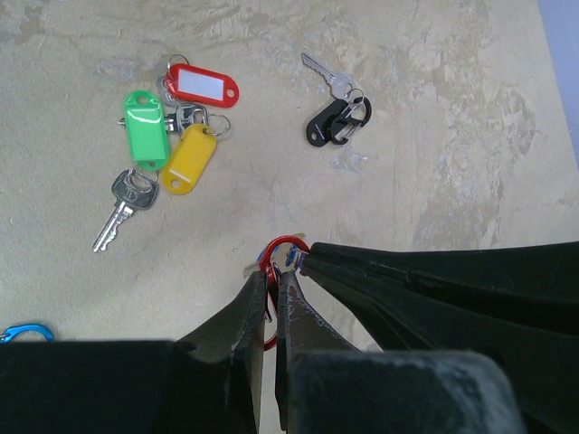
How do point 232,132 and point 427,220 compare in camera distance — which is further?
point 427,220

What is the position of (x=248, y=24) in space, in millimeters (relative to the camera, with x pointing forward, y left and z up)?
(249, 33, 139)

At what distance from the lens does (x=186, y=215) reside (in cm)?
22.8

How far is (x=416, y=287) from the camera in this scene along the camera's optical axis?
114mm

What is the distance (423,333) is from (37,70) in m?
0.230

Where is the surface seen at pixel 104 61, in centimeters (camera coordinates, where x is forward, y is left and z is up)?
(20.6, 11.2, 9.4)

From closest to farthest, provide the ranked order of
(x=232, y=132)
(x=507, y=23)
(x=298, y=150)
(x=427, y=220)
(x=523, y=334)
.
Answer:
(x=523, y=334), (x=232, y=132), (x=298, y=150), (x=427, y=220), (x=507, y=23)

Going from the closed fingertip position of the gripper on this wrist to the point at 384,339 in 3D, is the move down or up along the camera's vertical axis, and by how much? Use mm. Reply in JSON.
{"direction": "down", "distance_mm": 21}

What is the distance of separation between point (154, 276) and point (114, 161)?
0.073 metres

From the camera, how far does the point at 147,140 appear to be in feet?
0.696

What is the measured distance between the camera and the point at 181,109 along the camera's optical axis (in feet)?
0.737

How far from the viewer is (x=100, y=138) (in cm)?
20.5

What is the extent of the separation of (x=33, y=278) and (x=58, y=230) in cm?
2.9

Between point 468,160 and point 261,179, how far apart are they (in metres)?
0.233

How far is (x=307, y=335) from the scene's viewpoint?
80 mm

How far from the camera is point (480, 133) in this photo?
1.218 feet

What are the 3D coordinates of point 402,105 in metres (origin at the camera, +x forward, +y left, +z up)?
(0.318, -0.098, 0.104)

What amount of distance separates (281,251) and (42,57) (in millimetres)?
172

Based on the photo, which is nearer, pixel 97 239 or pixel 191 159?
pixel 97 239

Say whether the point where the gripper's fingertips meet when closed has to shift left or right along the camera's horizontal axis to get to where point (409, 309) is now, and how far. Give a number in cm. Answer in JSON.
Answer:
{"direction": "right", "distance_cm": 4.3}

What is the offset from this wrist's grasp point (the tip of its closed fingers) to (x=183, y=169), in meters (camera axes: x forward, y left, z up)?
(0.075, 0.062, 0.057)

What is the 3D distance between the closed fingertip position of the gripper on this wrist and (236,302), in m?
0.044

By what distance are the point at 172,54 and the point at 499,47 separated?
0.360m

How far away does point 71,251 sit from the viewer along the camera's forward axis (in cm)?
19.8

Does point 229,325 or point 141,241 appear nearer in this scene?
point 229,325

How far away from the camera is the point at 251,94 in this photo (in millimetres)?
250

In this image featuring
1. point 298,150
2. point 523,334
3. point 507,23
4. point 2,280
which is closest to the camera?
point 523,334
